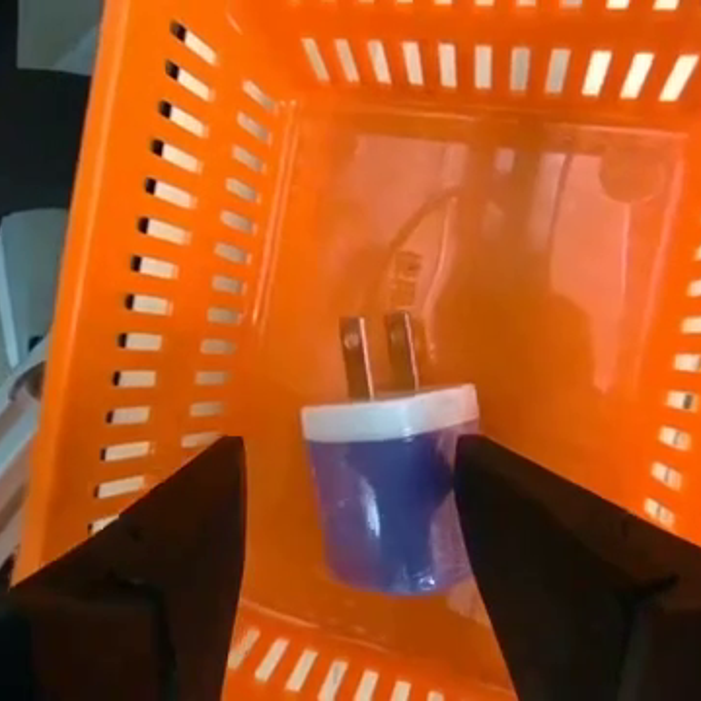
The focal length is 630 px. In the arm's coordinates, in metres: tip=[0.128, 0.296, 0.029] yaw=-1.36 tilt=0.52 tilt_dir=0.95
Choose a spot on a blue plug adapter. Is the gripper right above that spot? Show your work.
Blue plug adapter: at (386, 485)
Where the gripper would land: (386, 451)
Offset right in the picture ≈ 0.000 m
Offset up in the picture ≈ -0.007 m
Picture right, in the arm's axes = (cos(yaw), sin(yaw)) = (cos(-1.36), sin(-1.36)) = (0.209, -0.978)
Picture up, in the arm's axes = (-sin(yaw), cos(yaw)) = (0.978, 0.209)
Move = offset right · picture right + offset up · picture up = 0.000 · (0.209, -0.978) + (-0.007) · (0.978, 0.209) = (-0.007, -0.001) m
Target = tip + move = (0.128, 0.296) + (-0.007, -0.001) = (0.121, 0.295) m
Distance to move = √((-0.007)² + (-0.001)²) = 0.007 m
Lined up (within 0.02 m)? 0.007 < 0.02, so yes
